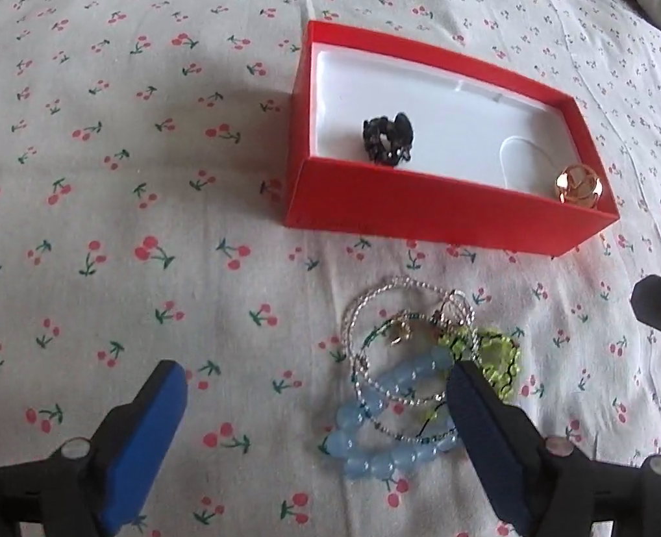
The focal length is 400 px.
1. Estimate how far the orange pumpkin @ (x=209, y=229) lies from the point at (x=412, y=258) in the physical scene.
I can't spot any orange pumpkin.
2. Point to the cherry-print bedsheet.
(x=72, y=180)
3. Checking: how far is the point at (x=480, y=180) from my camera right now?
18.6cm
